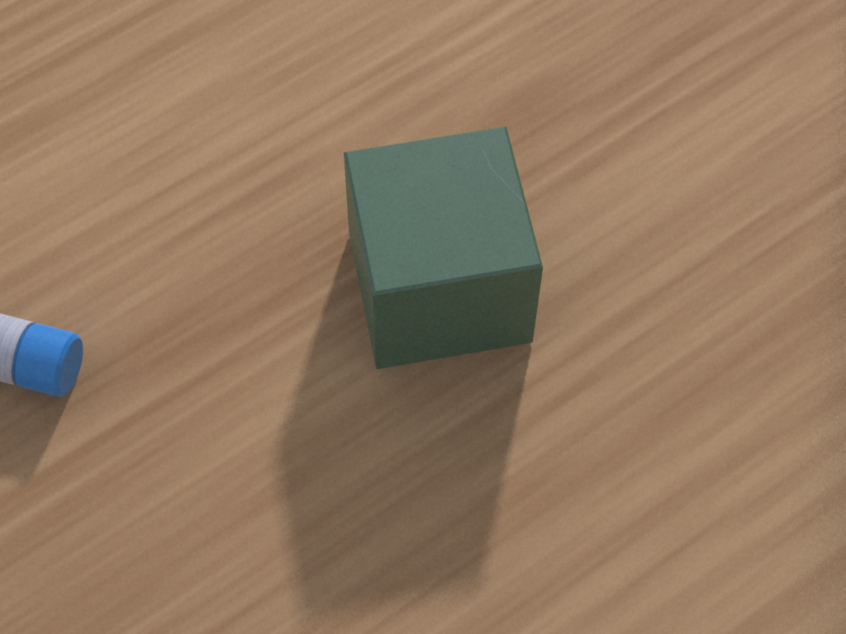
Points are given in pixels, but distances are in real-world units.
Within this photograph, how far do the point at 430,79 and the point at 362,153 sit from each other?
6.8cm

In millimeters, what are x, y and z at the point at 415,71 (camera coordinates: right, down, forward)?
(-2, -69, 470)

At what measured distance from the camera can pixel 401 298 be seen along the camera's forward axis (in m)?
0.40

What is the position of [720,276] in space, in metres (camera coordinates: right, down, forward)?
(0.078, -0.011, 0.440)

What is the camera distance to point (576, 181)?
45.4 cm

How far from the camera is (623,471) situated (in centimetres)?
41.4

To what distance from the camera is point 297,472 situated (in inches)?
16.29

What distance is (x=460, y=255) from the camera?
0.40m

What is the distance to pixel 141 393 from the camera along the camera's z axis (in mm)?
424

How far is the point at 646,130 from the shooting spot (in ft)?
1.51

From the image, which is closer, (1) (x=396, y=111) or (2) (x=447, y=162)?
(2) (x=447, y=162)

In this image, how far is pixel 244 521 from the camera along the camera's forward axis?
0.41m

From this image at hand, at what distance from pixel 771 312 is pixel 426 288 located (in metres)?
0.10

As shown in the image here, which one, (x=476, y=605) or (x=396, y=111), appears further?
(x=396, y=111)

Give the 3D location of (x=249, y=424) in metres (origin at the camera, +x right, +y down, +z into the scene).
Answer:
(-0.043, 0.027, 0.420)

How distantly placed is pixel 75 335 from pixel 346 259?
0.07 metres

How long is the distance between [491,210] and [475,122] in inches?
2.64

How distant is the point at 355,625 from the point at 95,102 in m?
0.17

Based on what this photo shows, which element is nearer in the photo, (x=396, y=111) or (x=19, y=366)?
(x=19, y=366)

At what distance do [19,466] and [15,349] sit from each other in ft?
0.10

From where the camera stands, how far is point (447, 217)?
1.315 feet
